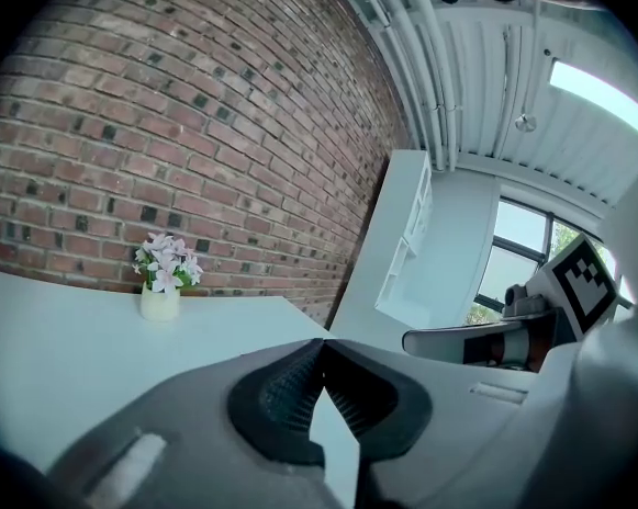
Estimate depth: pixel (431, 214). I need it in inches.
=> About 71.7 inches from the camera.
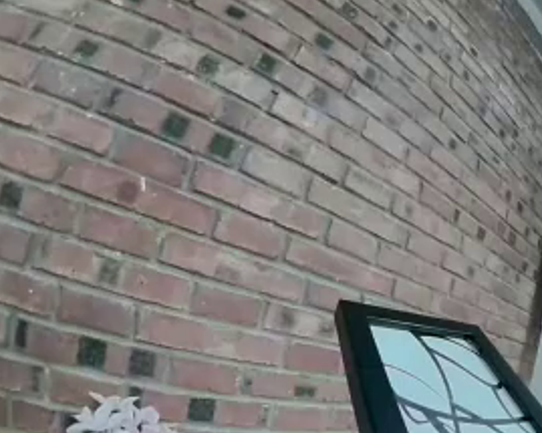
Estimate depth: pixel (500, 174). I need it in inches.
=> About 29.4 inches from the camera.
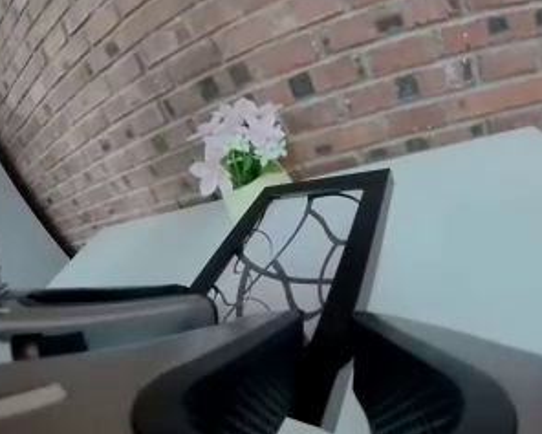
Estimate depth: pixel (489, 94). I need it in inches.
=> About 13.3 inches from the camera.
